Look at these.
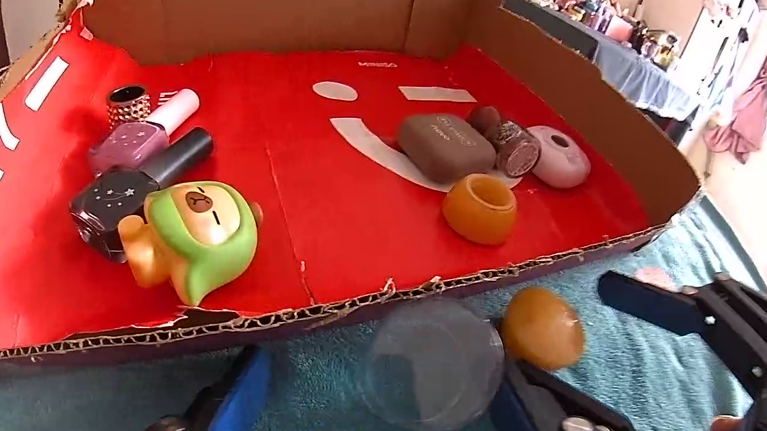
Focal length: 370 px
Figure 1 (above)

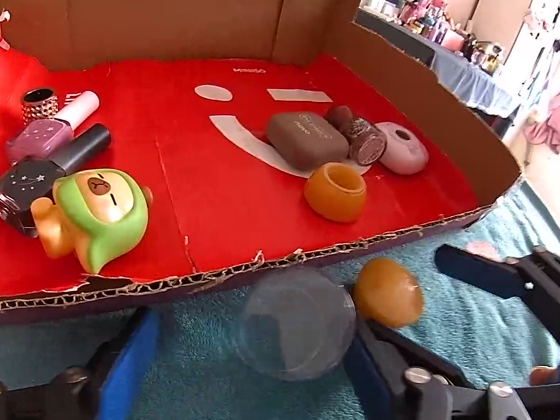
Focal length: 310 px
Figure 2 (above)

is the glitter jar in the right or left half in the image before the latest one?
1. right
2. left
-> 1
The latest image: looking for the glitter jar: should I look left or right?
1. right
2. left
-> 1
